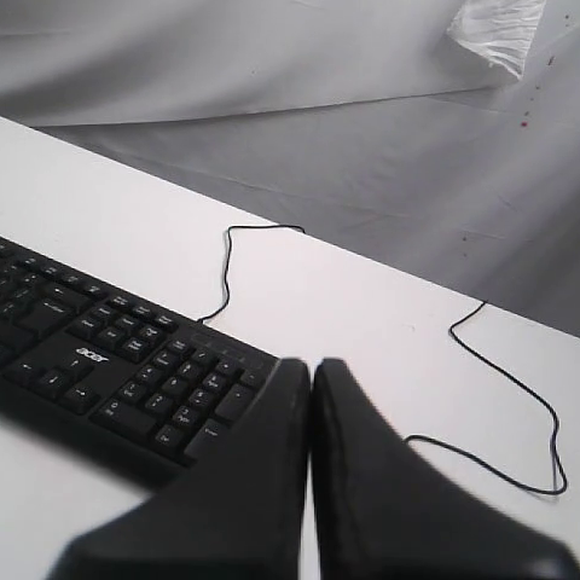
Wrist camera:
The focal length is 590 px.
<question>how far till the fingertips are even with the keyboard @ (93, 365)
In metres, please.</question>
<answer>approximately 0.241 m</answer>
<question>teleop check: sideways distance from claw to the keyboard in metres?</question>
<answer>0.135 m left</answer>
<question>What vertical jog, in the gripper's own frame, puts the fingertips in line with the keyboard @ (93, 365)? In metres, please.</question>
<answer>0.122 m down</answer>
